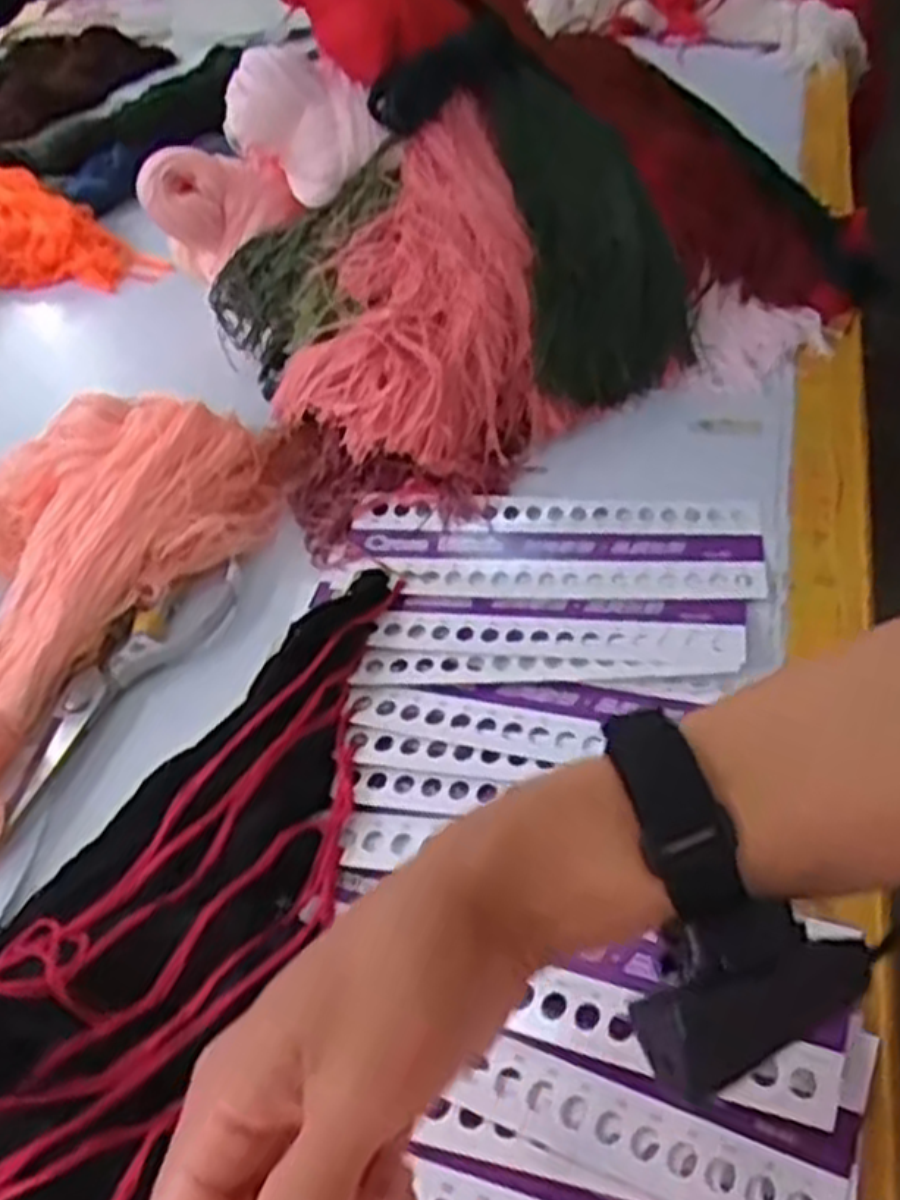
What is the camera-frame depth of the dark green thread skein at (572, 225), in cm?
72.5
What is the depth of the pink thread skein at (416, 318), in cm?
67.9
